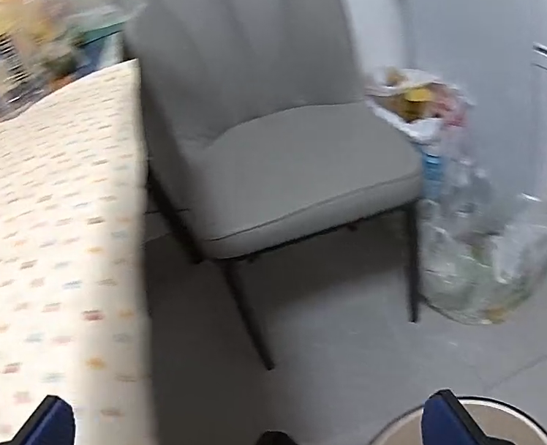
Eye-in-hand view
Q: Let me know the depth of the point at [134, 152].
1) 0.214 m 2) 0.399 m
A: 2) 0.399 m
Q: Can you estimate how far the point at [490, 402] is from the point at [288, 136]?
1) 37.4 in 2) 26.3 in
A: 2) 26.3 in
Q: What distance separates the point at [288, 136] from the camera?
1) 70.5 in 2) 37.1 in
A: 2) 37.1 in
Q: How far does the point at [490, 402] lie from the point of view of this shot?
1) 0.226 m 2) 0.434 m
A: 2) 0.434 m
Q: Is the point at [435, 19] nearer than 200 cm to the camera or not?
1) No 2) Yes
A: 2) Yes
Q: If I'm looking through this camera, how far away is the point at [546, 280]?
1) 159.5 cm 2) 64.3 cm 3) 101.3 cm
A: 3) 101.3 cm
